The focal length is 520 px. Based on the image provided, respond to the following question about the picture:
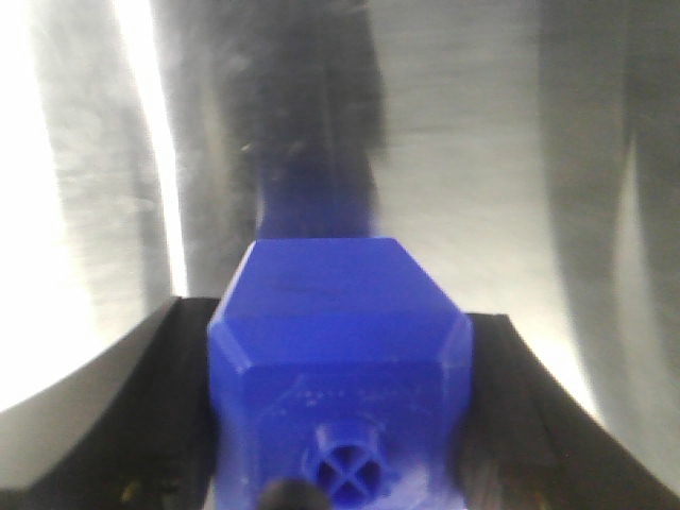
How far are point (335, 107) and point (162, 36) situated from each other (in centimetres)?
5.1

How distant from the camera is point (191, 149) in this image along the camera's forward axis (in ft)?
0.487

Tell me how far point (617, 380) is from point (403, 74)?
0.388 feet

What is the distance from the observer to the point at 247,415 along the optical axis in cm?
7.9

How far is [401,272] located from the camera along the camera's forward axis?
4.24 inches

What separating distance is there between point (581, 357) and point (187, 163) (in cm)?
13.6

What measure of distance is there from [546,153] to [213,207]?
0.327 ft

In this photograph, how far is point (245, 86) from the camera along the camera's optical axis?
0.147m

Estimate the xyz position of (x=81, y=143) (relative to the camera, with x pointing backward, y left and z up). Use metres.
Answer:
(-0.147, 0.068, 0.024)

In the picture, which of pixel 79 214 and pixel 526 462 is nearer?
pixel 526 462

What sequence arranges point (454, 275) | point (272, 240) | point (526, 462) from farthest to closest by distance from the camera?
point (454, 275) → point (272, 240) → point (526, 462)

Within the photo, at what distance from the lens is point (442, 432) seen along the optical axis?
0.271ft

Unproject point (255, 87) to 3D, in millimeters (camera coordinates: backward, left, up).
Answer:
(-147, 20, 40)

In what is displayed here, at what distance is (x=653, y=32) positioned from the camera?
15.5 cm

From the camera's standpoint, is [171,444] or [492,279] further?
[492,279]

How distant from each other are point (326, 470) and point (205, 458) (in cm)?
2.1

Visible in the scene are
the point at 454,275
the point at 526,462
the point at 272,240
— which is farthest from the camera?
the point at 454,275

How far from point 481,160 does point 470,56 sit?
30 mm

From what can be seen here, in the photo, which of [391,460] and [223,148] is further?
[223,148]

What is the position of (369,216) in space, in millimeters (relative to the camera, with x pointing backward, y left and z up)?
(-154, -12, 4)

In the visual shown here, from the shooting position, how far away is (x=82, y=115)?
0.475 feet

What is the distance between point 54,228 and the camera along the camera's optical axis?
153 millimetres

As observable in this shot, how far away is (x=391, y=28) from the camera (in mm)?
147
